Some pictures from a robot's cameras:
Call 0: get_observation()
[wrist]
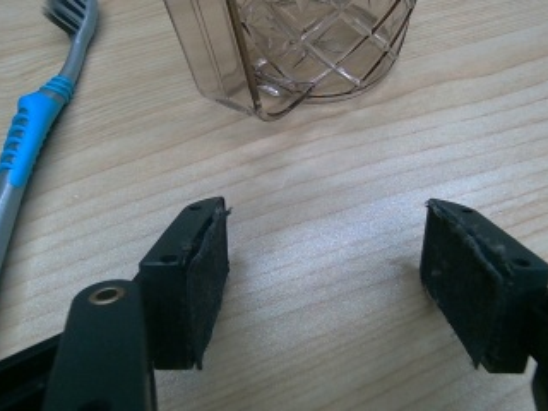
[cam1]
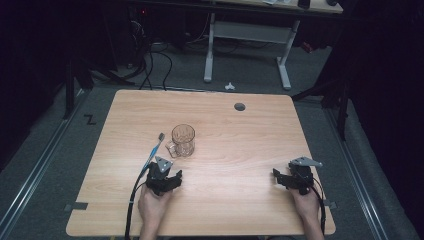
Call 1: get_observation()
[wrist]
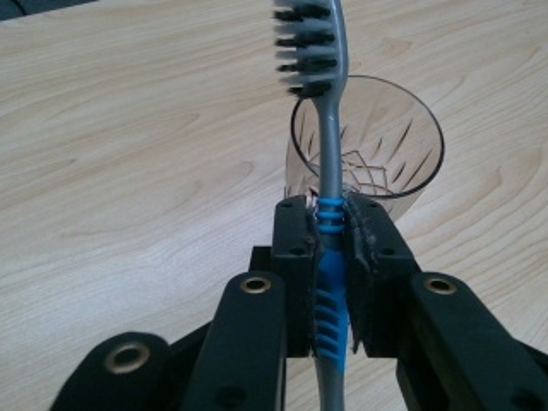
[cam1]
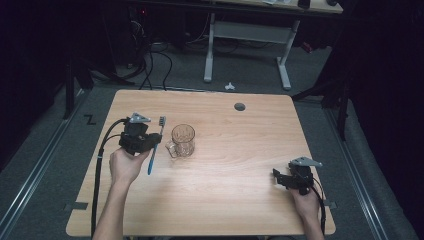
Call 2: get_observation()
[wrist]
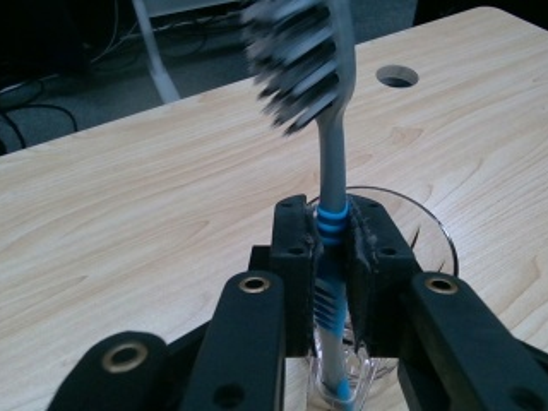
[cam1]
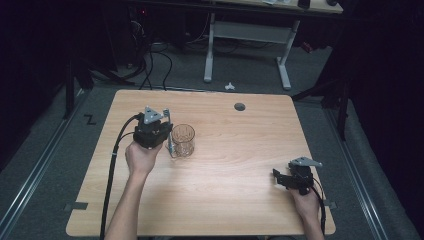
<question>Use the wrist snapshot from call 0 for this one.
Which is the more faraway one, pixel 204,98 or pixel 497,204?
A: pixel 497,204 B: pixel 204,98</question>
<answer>B</answer>
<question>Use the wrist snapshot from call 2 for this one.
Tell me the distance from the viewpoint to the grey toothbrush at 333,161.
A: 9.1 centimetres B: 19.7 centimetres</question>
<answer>A</answer>
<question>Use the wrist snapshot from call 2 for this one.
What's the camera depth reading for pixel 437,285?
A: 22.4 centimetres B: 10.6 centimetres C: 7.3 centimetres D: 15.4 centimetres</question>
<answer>C</answer>
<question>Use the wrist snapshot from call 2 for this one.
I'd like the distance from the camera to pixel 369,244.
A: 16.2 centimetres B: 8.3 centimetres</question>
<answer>B</answer>
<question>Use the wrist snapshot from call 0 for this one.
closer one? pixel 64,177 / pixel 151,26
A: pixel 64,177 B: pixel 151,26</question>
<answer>A</answer>
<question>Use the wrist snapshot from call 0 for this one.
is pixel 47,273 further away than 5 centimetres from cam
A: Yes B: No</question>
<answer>A</answer>
